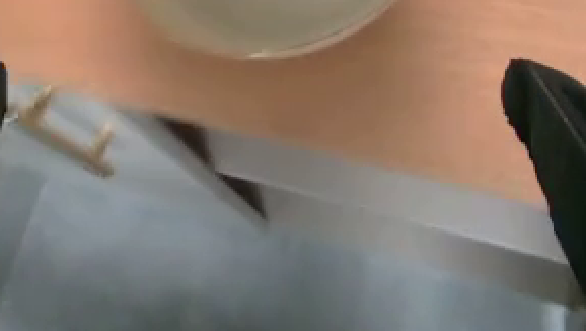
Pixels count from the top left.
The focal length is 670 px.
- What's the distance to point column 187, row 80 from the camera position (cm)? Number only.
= 29.4
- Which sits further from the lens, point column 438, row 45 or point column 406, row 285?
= point column 406, row 285
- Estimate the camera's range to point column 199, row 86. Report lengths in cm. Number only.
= 29.2
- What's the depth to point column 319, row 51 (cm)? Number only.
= 29.0
